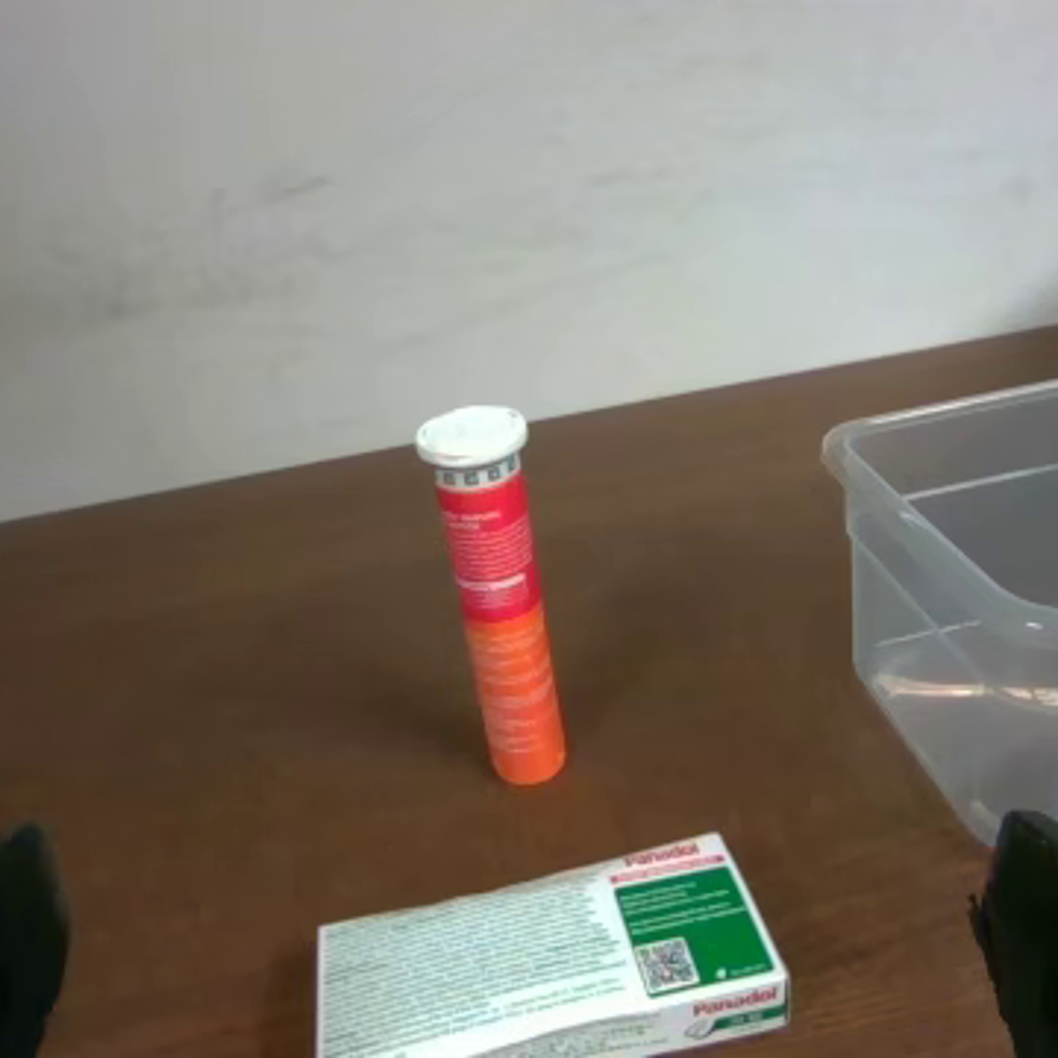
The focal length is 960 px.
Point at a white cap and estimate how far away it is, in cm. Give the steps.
Pixel: (474, 436)
Edge pixels: (415, 437), (524, 437)
Span in the image = 524 - 415 = 109 px
True span ≈ 3.3 cm
Distance = focal length · true span / span in the image = 960 · 3.3 / 109 = 29.1 cm
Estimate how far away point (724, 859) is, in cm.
27.3
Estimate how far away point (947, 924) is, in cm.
27.6
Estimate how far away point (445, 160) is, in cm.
56.2
